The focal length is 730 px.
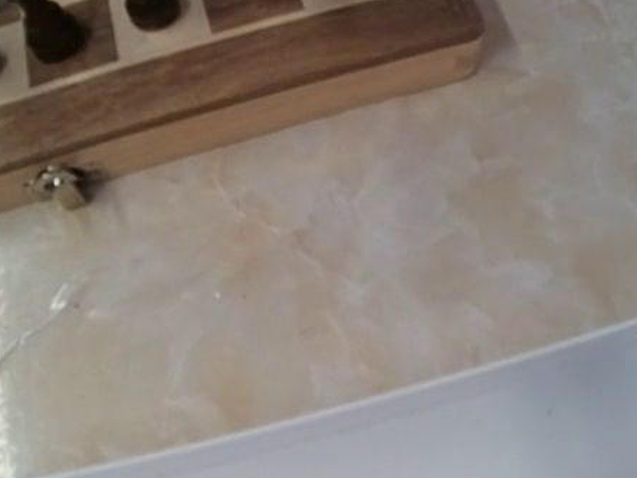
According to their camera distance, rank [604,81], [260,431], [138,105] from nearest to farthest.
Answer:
1. [260,431]
2. [138,105]
3. [604,81]

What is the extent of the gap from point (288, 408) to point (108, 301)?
0.214 ft

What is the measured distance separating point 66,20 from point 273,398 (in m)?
0.134

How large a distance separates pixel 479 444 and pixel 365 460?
32 mm

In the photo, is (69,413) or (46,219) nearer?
(69,413)

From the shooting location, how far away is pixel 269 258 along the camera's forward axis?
225 millimetres

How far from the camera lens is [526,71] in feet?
0.808

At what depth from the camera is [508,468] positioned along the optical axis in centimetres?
19.7

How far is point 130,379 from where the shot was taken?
21.3 cm

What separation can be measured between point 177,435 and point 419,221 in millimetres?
98

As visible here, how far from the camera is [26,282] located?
22.6cm

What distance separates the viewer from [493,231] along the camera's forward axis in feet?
0.738

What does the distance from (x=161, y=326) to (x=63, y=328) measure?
1.24 inches

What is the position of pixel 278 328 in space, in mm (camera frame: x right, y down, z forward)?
(-12, 27, 217)

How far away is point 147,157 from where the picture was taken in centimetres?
23.3

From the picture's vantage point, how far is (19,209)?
0.772ft

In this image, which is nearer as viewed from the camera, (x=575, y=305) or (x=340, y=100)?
(x=575, y=305)

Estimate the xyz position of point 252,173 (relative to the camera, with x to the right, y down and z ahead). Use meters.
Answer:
(-0.021, -0.021, 0.236)

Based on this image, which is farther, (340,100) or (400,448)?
(340,100)

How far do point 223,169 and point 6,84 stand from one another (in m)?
0.077

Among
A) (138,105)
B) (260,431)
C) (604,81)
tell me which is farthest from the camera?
(604,81)

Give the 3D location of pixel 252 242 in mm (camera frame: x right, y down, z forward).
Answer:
(-21, 1, 227)

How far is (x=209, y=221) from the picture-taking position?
0.757 feet
